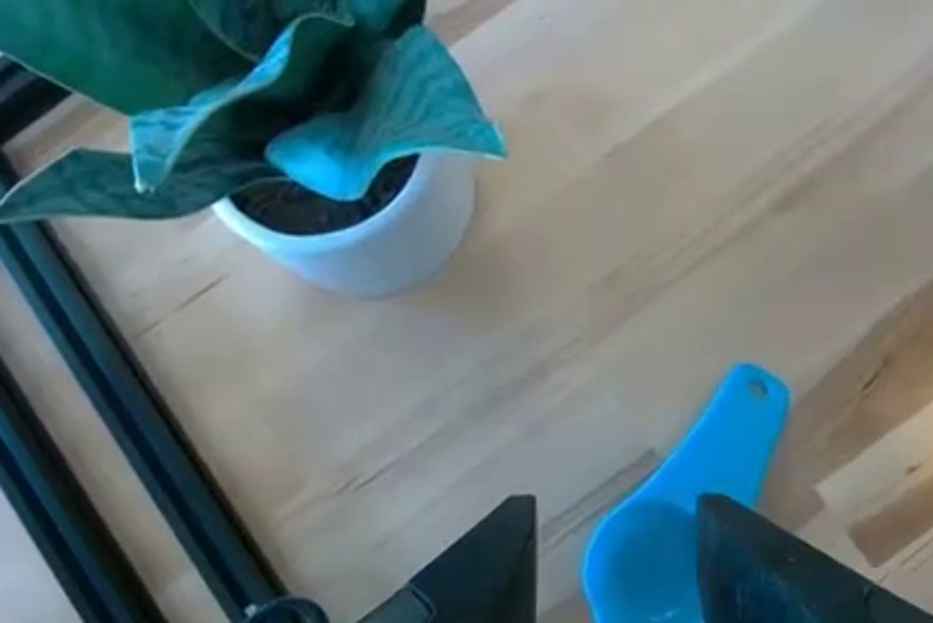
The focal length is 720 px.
Between the green plant at (337, 220) and the teal cup at (670, 562), which would min() with key set to pixel x return, the green plant at (337, 220) or the teal cup at (670, 562)? -> The green plant
If x runs from the photo's left edge rightward, is the green plant at (337, 220)'s x minus the teal cup at (670, 562)'s x negative? -> Yes
